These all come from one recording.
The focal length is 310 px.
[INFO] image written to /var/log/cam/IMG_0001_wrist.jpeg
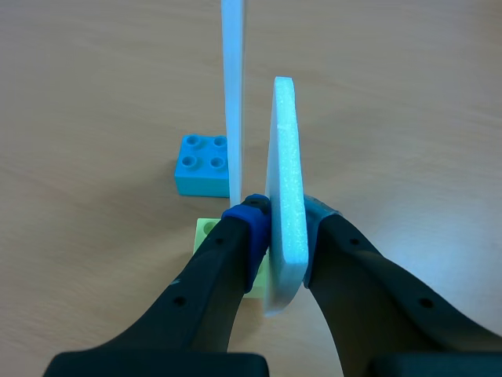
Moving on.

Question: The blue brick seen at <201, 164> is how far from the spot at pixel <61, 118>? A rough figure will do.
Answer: 0.12 m.

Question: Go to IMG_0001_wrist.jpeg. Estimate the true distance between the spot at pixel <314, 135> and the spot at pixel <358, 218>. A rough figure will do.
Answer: 0.07 m.

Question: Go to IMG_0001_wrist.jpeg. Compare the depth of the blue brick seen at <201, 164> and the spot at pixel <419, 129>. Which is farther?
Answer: The spot at pixel <419, 129>.

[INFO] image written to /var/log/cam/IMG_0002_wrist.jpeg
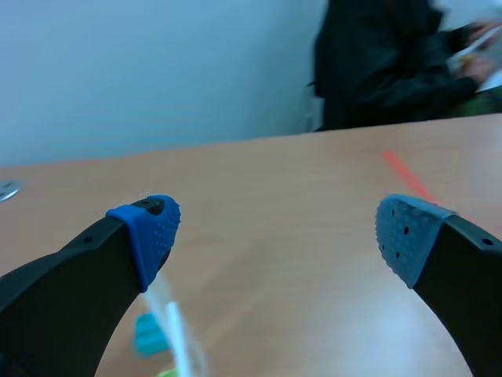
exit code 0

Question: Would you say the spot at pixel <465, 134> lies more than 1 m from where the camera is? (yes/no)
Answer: No.

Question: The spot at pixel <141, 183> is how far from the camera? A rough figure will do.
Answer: 0.52 m.

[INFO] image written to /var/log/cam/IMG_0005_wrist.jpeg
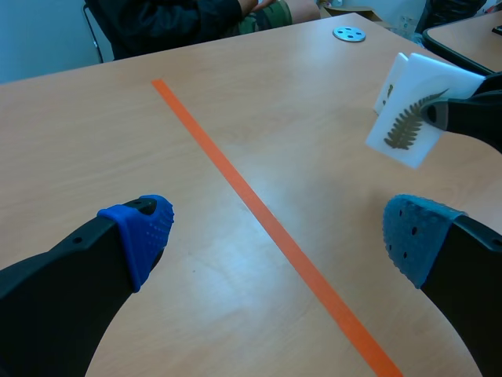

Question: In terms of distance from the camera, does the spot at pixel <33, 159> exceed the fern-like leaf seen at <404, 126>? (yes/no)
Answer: Yes.

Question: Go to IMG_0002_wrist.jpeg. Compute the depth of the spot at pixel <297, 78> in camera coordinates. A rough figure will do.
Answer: 1.02 m.

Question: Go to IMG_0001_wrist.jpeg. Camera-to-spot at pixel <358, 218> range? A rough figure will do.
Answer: 0.18 m.

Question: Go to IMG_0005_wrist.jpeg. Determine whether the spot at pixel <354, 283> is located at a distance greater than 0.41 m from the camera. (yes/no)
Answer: No.

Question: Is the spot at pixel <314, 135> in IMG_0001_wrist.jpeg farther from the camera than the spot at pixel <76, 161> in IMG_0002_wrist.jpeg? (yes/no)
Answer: No.

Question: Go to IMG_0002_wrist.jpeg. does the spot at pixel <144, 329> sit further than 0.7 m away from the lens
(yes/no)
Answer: No.

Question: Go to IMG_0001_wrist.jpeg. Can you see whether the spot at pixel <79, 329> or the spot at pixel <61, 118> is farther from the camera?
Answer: The spot at pixel <61, 118>.

